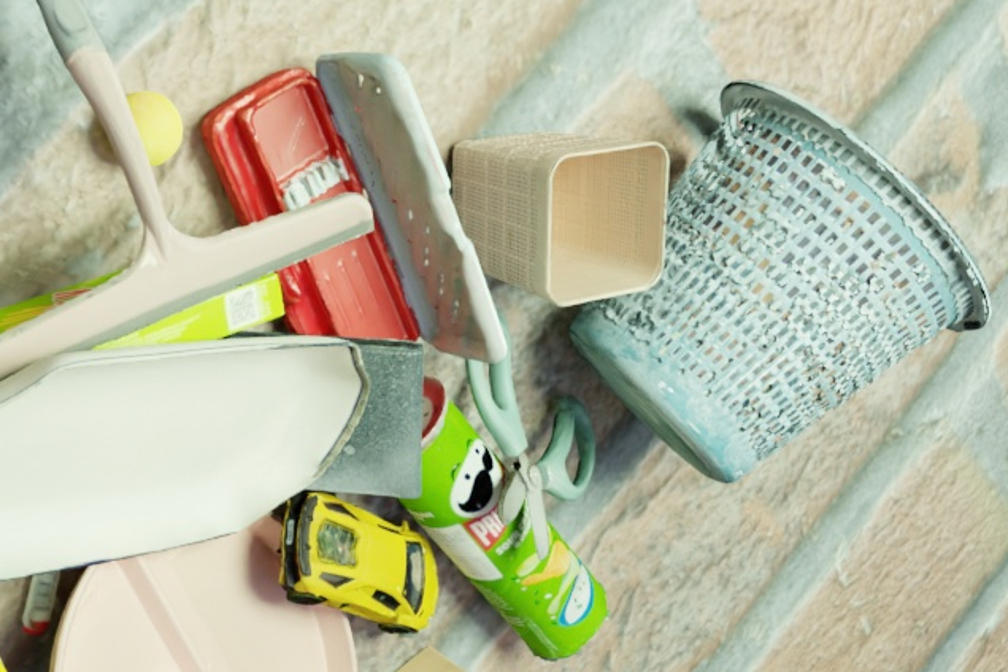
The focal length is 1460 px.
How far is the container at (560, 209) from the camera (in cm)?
89.5
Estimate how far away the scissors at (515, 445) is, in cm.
94.9
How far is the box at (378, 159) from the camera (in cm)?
83.9
